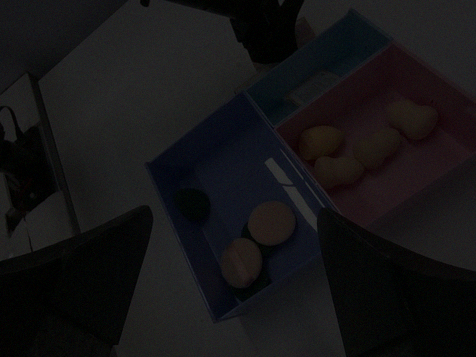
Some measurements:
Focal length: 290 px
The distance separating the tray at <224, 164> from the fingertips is 287 mm.
